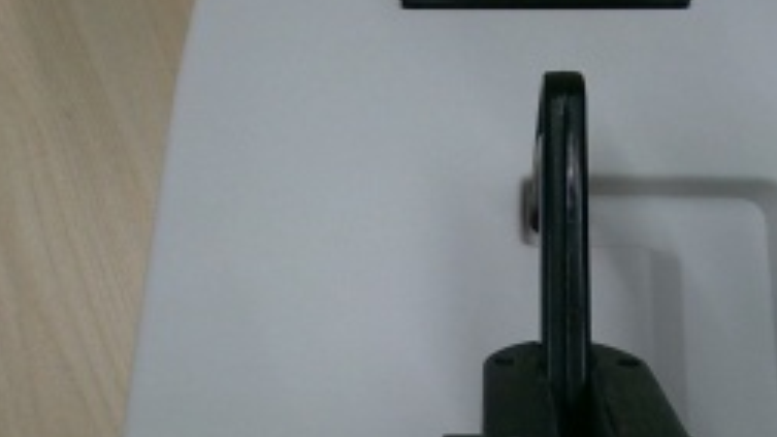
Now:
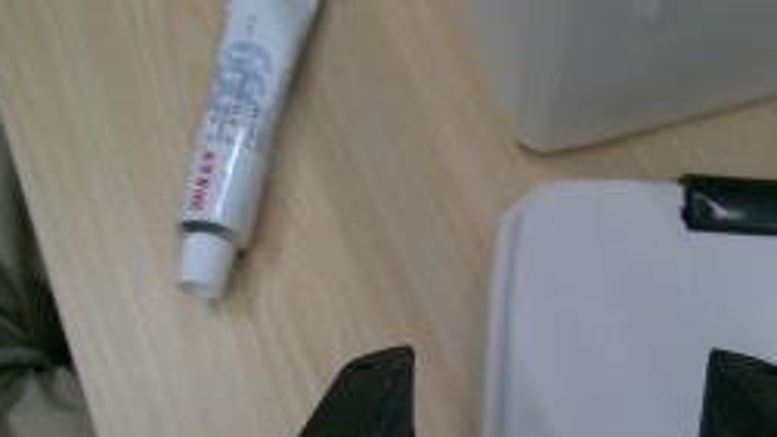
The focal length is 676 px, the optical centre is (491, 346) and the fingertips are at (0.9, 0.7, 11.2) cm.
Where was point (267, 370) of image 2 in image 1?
out of view
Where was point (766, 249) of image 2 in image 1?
[502, 28]
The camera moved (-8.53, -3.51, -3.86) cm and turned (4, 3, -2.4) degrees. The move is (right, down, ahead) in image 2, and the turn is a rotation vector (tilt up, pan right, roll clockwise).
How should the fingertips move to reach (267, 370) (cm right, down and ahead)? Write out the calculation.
Same point in image 1: out of view, so can't triangulate
Depth by eye ≈ 21.2 cm
Right of the camera = (x - centre x) × depth / focal length = (267 - 491) × 21.2 / 676 = -7.0 cm
Down from the camera = (y - centre y) × depth / focal length = (370 - 346) × 21.2 / 676 = 0.8 cm
Offset = (right, down, depth) - fingertips = (-7.0, 0.8, 21.2) - (0.9, 0.7, 11.2) = (-7.9, 0.1, 10.0) cm
Would the fingertips close on that exact spot? no
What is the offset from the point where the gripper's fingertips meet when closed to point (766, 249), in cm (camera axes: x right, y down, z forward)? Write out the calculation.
Same point in image 1: (502, 28)
Lens distortion: small
With the camera's turn undone = (502, 28) rotated by (-4, -3, 2.4) degrees = (479, 84)
Parallax in x = 479 - 766 = -287 px
Pixels from centre = 479 - 491 = -12 px
Depth = (focal length × move right - pixels from centre × move ahead) / parallax = (676 × (-8.53) - (-12) × (-3.86)) / (-287) = (-5766.28 - 46.32) / (-287) = -5812.6 / (-287) = 20.3 cm
Right of the camera = (x - centre x) × depth / focal length = (766 - 491) × 20.3 / 676 = 8.3 cm
Down from the camera = (y - centre y) × depth / focal length = (249 - 346) × 20.3 / 676 = -2.9 cm
Offset = (right, down, depth) - fingertips = (8.3, -2.9, 20.3) - (0.9, 0.7, 11.2) = (7.4, -3.6, 9.1) cm
Would the fingertips close on that exact spot? no
